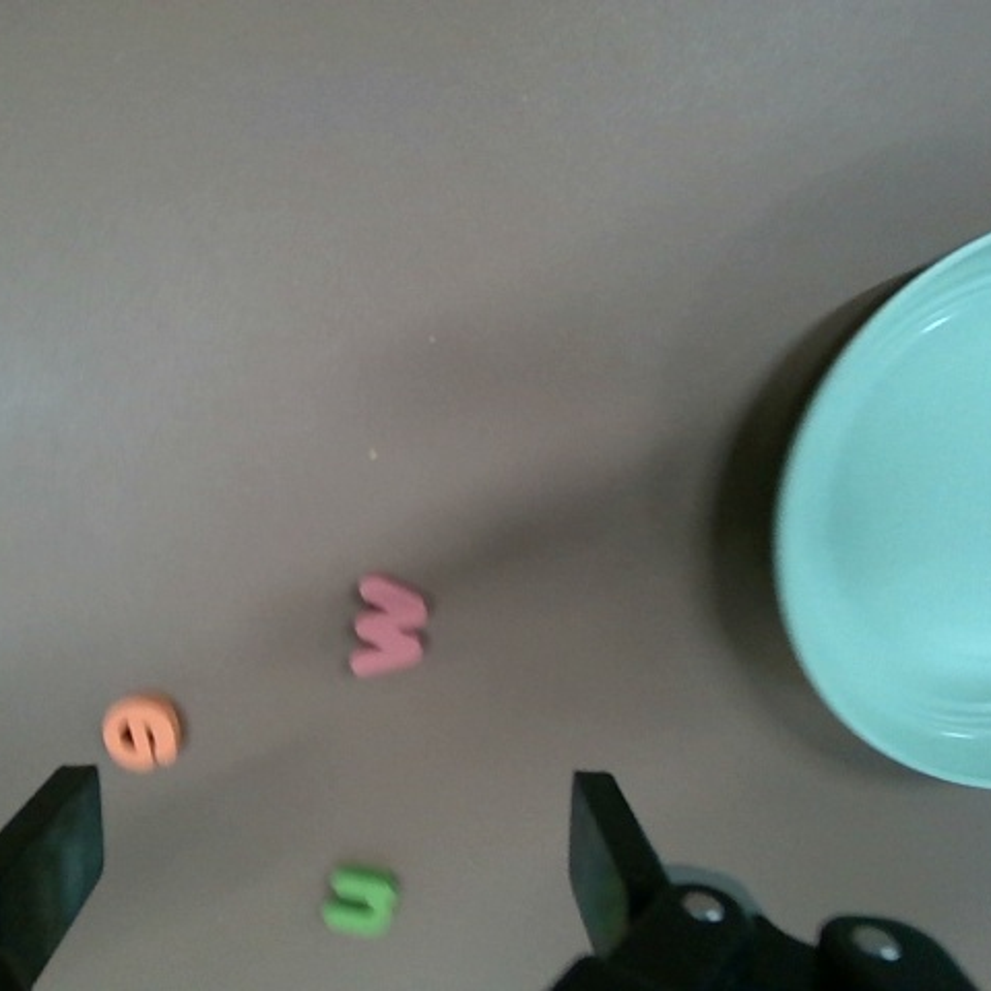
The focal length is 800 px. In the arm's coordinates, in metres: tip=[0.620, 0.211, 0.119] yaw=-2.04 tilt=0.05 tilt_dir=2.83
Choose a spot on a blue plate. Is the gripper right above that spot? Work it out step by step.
Blue plate: pixel (915, 486)
Going straight down, the gripper lands at: (358, 612)
Error right in the image ≈ 0.195 m
Error up in the image ≈ 0.043 m
Image right, in the arm's axes = (cos(yaw), sin(yaw)) = (cos(-2.04), sin(-2.04)) = (-0.452, -0.892)
Image up, in the arm's axes = (-sin(yaw), cos(yaw)) = (0.892, -0.452)
Move = error right · image right + error up · image up = 0.195 · (-0.452, -0.892) + 0.043 · (0.892, -0.452) = (-0.050, -0.193) m
New position = tip + move = (0.620, 0.211) + (-0.050, -0.193) = (0.570, 0.018) m
Distance to move = √((-0.050)² + (-0.193)²) = 0.199 m
Lined up (within 0.02 m)? 0.199 ≥ 0.02, so no
